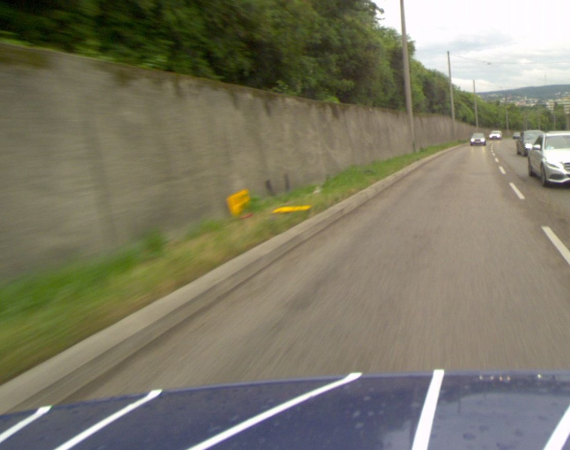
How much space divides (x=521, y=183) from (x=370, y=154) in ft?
19.8

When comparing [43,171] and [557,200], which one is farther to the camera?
[557,200]

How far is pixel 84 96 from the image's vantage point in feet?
19.5

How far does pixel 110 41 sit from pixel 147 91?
4108 mm

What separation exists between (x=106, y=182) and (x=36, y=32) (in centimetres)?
395

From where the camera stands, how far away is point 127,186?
6428 millimetres

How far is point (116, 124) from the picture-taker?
628 cm

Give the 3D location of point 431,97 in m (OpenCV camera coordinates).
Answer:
(15.05, -13.02, 46.75)

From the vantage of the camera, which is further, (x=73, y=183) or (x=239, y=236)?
(x=239, y=236)

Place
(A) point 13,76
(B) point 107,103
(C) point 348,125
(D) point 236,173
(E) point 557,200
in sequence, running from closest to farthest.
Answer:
1. (A) point 13,76
2. (B) point 107,103
3. (D) point 236,173
4. (E) point 557,200
5. (C) point 348,125

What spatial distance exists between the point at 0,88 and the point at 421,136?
27.9 metres

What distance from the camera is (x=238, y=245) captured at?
6753 millimetres

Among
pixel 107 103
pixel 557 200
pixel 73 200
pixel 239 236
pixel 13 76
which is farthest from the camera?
pixel 557 200

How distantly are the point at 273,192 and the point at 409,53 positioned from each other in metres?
21.5

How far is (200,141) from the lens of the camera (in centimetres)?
785

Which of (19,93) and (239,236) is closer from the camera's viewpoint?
(19,93)

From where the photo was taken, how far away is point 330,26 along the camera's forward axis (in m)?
16.9

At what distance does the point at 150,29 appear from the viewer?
980 cm

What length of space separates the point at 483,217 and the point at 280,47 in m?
7.27

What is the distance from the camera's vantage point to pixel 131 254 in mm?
6335

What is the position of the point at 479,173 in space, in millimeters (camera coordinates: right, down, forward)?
(7096, -1719, 16373)

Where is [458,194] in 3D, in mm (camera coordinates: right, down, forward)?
(4335, -650, 11450)

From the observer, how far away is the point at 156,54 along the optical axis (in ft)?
33.1
